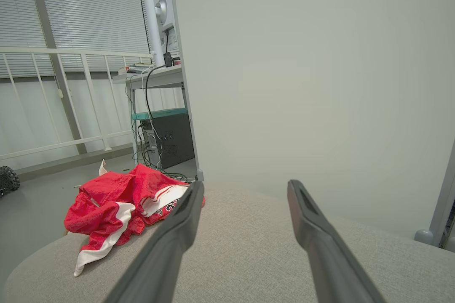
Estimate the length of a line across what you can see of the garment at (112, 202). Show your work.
True span ≈ 12.9 cm
Endpoints: (96, 177), (133, 233)
Apparent span = √((133 − 96)² + (233 − 177)²) = 67 px
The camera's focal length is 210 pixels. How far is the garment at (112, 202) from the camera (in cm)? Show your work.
Depth = focal length × true span ÷ apparent span = 210 × 12.9 ÷ 67 = 40.4 cm
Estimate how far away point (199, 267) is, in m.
0.292
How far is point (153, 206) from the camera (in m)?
0.405
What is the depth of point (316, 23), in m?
0.562
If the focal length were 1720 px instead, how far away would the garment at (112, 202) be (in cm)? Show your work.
Depth = focal length × true span ÷ apparent span = 1720 × 12.9 ÷ 67 = 331.2 cm
